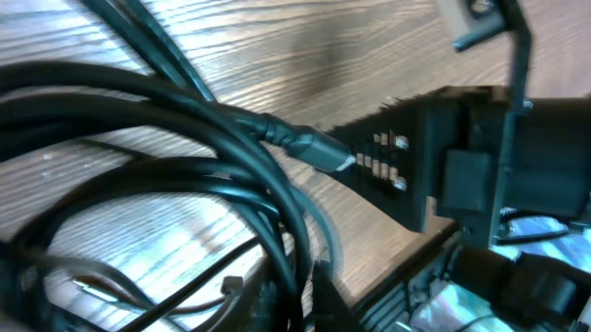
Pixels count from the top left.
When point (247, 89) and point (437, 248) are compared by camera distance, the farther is point (437, 248).
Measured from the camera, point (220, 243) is 24.6 cm away.
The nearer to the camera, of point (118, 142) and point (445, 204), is point (445, 204).
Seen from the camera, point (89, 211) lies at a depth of 18.9 cm.
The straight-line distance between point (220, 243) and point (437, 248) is 30.3 cm.
